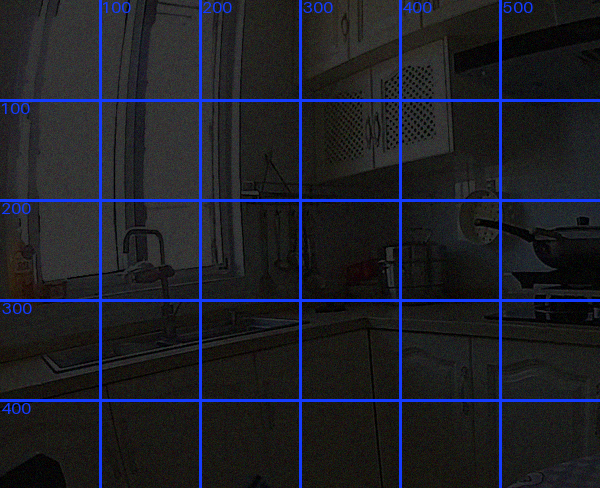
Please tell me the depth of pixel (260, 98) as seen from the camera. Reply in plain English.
I'd say 2.10 meters.

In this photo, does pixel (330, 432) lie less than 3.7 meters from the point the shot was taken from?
Yes

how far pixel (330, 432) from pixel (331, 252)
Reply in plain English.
~0.93 meters

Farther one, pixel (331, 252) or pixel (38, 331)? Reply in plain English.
That would be pixel (331, 252).

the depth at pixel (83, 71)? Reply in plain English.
Roughly 1.80 meters.

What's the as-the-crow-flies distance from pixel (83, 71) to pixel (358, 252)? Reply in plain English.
I'd say 1.48 meters.

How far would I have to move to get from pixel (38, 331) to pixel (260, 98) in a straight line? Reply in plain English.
Close to 1.26 meters.

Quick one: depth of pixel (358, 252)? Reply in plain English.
Pixel (358, 252) sits about 2.32 meters away.

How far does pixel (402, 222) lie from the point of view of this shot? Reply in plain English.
2.21 meters or so.

